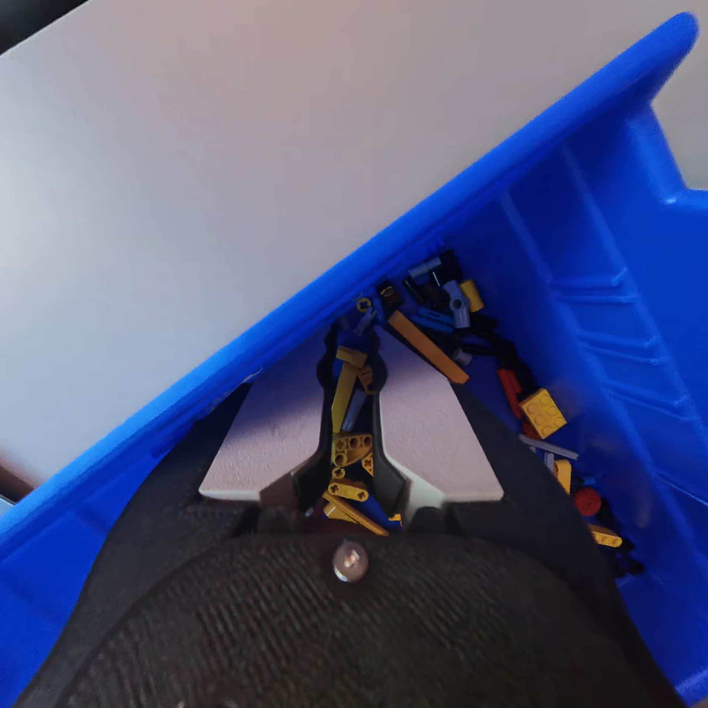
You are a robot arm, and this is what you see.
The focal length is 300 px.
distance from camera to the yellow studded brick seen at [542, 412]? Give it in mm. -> Maybe 162 mm.
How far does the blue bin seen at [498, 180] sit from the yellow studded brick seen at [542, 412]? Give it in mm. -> ~143 mm
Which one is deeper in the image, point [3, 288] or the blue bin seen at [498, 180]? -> It would be point [3, 288].
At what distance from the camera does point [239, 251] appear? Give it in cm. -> Depth: 14.9 cm.
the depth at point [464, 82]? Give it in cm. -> I'd say 14.0 cm.
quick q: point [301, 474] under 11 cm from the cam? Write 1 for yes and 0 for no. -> 1
